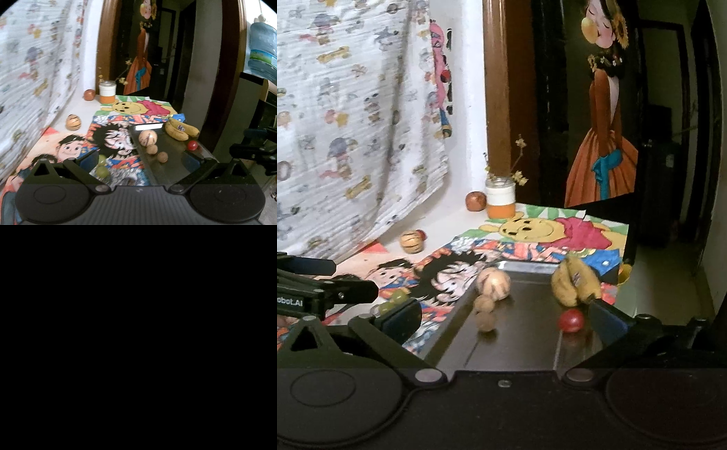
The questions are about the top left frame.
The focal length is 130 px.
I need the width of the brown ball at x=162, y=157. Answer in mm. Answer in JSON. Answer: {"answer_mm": 29}
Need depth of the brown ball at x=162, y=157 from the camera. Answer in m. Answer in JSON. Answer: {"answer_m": 0.314}
